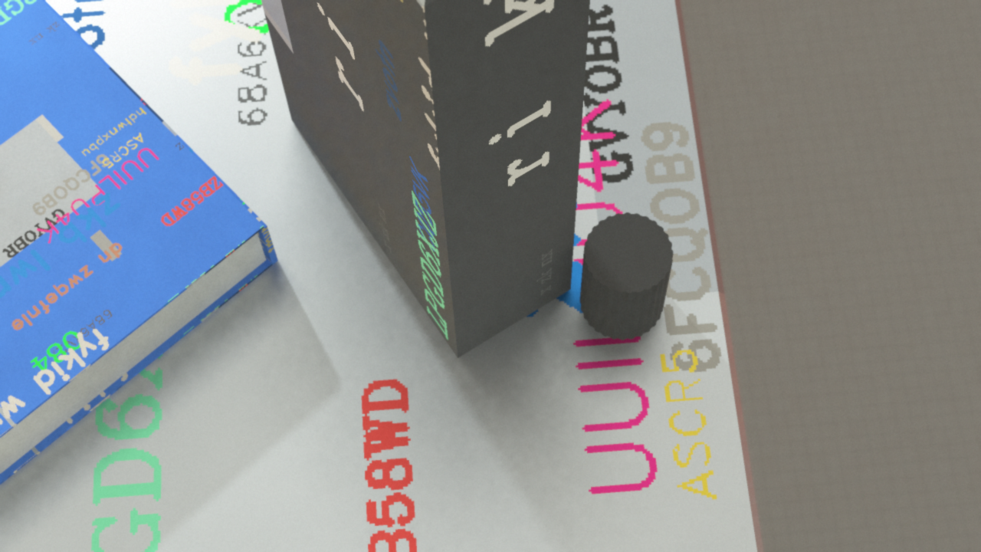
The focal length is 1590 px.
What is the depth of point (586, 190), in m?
0.45
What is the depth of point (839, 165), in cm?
133.5
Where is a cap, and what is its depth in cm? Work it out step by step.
Position in the image: (625, 275)
Edges: (582, 272), (668, 280)
Span in pixels = sqrt((668 - 582)^2 + (280 - 272)^2) = 86 px
Real span ≈ 2.2 cm
Distance = focal length * real span / span in pixels = 1590 * 2.2 / 86 = 40.7 cm
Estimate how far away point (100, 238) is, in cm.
42.1
